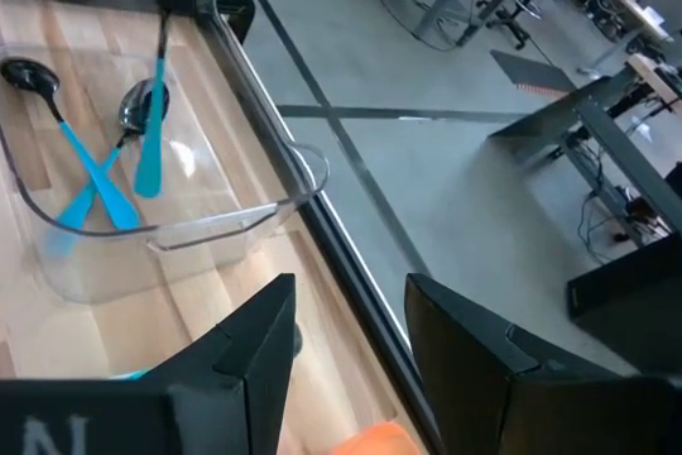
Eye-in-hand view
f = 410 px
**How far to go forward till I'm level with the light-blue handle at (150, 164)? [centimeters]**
22.1 centimeters ahead.

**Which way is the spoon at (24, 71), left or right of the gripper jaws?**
It's left for the spoon at (24, 71).

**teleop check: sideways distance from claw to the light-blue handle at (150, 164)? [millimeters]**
From here, 145 millimeters left.

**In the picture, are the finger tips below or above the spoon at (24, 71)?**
The finger tips appear below the spoon at (24, 71) in the picture.

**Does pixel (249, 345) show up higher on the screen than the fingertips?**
No.

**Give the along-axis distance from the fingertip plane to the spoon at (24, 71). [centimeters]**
Something like 22.7 centimeters.

